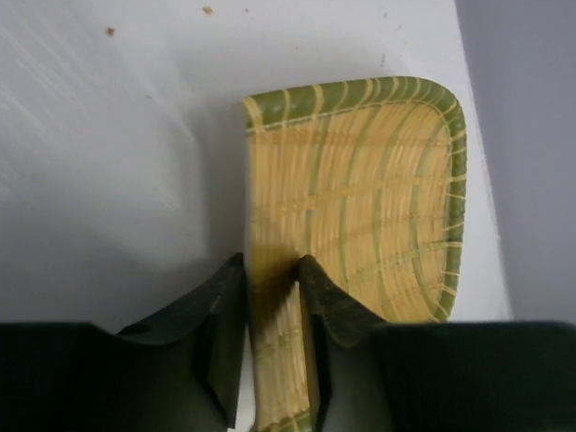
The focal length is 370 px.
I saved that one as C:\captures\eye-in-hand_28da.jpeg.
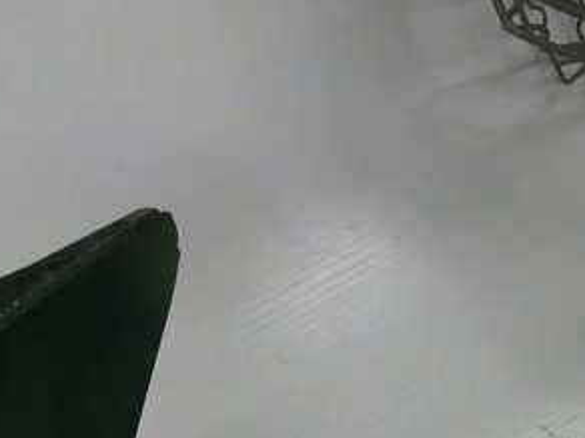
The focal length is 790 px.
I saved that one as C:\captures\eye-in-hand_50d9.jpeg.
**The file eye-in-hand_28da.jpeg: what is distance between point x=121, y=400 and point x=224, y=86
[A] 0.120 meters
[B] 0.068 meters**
[A]

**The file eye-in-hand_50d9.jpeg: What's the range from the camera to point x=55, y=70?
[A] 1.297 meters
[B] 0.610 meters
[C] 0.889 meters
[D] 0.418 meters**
[D]

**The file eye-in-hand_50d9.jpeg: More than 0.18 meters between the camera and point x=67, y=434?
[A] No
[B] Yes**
[A]

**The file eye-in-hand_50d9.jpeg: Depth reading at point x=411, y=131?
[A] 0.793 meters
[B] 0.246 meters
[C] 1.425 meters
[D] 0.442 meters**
[D]

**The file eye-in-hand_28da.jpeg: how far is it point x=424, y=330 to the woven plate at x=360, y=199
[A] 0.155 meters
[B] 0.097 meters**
[A]

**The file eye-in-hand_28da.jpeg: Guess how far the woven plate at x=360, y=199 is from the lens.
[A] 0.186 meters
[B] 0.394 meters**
[A]

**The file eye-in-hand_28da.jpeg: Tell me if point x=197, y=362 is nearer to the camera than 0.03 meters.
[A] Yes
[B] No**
[B]

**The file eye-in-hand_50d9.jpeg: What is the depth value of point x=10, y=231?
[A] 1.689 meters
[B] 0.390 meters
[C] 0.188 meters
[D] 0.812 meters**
[B]

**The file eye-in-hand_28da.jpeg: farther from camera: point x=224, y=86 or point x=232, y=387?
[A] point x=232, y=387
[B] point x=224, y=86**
[B]

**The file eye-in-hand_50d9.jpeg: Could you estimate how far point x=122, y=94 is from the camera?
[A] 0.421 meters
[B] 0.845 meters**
[A]

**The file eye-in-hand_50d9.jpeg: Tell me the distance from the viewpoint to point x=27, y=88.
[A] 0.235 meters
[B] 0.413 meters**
[B]

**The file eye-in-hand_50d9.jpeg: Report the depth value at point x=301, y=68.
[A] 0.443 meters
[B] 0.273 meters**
[A]

